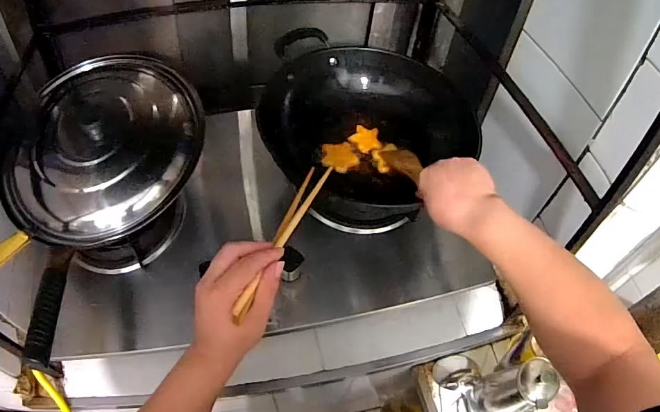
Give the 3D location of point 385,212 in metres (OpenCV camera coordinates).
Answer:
(0.094, 0.011, 0.724)

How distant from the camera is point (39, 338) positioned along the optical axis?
1.248ft

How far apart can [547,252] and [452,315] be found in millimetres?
386

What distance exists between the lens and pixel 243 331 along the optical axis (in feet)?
1.228

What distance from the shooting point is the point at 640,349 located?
0.885 ft

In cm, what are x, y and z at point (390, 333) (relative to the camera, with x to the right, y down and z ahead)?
(9.9, 21.2, 68.6)

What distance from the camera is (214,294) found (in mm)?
365

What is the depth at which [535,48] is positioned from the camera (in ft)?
1.751

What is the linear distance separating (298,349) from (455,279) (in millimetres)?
395

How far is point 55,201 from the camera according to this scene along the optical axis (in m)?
0.561

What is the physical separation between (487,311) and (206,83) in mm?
707

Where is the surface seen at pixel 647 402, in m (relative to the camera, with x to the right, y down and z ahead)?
(0.243, 0.157, 0.239)

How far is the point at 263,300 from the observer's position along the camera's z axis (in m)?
0.386

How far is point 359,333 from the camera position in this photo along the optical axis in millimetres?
675

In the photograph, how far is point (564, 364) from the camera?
12.20 inches
